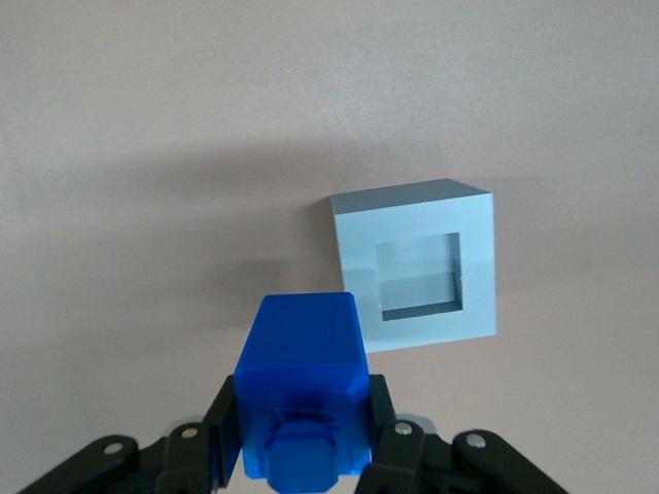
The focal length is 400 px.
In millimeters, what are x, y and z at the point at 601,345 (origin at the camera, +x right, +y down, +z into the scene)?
(237, 86, 347)

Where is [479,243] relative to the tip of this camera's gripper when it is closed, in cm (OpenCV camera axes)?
(9.5, -5.6, 7.7)

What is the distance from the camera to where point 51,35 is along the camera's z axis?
0.864 ft

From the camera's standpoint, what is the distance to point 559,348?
13.63 inches

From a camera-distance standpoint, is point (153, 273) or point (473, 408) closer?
point (153, 273)

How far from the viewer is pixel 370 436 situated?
134 millimetres

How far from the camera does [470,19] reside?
0.893ft

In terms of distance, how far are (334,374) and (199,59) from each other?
0.240 meters

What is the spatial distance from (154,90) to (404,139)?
180mm

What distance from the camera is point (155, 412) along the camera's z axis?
0.346 meters

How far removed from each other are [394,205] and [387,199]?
0.076 ft

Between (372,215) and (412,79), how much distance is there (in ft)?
0.395

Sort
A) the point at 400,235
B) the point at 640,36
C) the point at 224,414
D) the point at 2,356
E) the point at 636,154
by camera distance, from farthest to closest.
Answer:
the point at 2,356
the point at 636,154
the point at 640,36
the point at 400,235
the point at 224,414

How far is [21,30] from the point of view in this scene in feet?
0.860

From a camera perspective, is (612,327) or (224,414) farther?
(612,327)

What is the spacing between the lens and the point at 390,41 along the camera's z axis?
10.79 inches

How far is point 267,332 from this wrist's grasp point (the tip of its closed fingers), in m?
0.026

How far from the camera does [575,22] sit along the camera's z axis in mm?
276

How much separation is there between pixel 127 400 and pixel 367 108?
0.315 metres

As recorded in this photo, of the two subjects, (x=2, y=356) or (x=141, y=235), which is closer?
(x=141, y=235)

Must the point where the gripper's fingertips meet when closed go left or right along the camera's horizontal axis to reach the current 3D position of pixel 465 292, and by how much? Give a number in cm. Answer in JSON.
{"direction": "right", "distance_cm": 9.0}

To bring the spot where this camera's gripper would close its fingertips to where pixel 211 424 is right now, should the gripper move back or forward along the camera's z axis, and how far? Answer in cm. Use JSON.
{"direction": "back", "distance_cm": 4.1}

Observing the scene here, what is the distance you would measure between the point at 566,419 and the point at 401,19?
374 mm

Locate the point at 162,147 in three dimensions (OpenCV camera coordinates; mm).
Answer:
(-125, -73, 286)

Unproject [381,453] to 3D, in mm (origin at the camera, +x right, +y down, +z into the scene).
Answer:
(11, 50, 95)

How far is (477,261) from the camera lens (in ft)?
0.771

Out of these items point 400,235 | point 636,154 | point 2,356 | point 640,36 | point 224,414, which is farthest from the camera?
point 2,356
